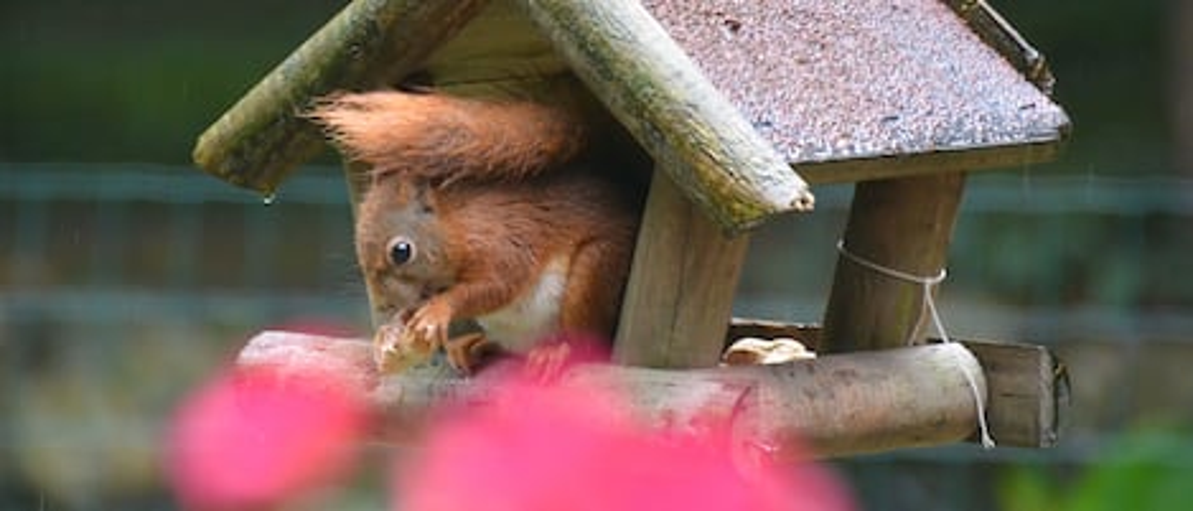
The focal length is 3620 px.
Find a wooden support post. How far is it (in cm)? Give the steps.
Pixel: (677, 286)
Opposite edges: (667, 174), (670, 367)
Size in pixels = √((670 − 667)² + (367 − 174)²) = 193 px
Real size ≈ 10.5 cm
Depth = focal length × real size / size in pixels = 3620 × 10.5 / 193 = 196.9 cm
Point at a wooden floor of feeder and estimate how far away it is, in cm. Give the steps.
Pixel: (749, 392)
Opposite edges: (237, 362), (1061, 400)
Size in pixels = √((1061 − 237)² + (400 − 362)²) = 825 px
Real size ≈ 47.2 cm
Depth = focal length × real size / size in pixels = 3620 × 47.2 / 825 = 207.1 cm
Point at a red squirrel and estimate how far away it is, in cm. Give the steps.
Pixel: (484, 224)
Opposite edges: (321, 105), (616, 324)
Size in pixels = √((616 − 321)² + (324 − 105)²) = 367 px
Real size ≈ 20.2 cm
Depth = focal length × real size / size in pixels = 3620 × 20.2 / 367 = 199.2 cm
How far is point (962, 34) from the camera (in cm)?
212.8
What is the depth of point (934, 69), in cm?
204.5
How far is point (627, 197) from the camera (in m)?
2.08
